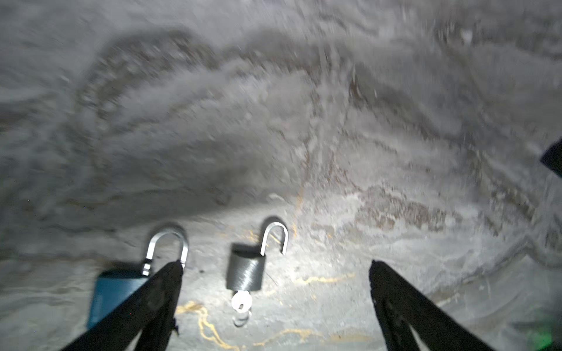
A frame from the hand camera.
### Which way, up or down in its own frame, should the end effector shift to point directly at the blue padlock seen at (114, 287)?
To aim directly at the blue padlock seen at (114, 287), the end effector must shift, in its own frame, down.

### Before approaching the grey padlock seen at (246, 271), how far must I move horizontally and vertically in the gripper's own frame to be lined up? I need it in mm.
The alignment correction needed for the grey padlock seen at (246, 271) in the tool frame is 26 mm to the left and 76 mm down.

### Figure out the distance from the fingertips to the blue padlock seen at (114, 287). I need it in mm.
The blue padlock seen at (114, 287) is 137 mm away.

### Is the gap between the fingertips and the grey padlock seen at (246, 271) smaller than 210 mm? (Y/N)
Y.

